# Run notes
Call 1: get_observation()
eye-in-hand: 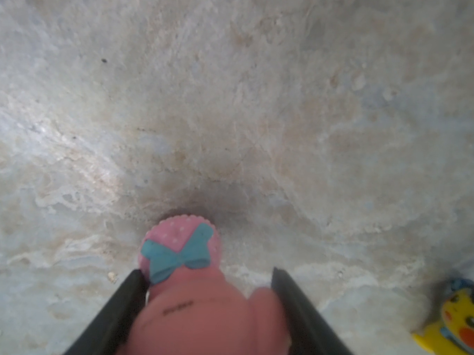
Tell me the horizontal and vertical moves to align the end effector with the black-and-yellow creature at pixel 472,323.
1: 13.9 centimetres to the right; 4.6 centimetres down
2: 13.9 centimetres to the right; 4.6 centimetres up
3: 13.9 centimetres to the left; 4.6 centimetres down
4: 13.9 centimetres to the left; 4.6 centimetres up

1

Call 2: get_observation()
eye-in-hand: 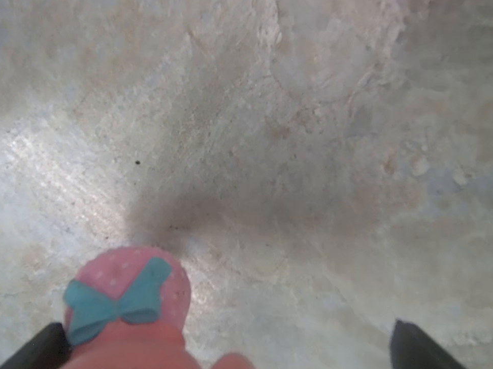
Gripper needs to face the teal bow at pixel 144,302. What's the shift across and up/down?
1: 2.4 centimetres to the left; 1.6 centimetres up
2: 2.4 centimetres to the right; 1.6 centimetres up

1

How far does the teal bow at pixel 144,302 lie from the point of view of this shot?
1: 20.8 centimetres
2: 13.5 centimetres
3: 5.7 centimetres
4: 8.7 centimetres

4

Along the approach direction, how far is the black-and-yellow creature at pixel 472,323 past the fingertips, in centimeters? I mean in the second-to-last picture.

1.2 centimetres

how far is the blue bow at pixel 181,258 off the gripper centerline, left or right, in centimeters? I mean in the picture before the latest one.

1.1 centimetres to the left

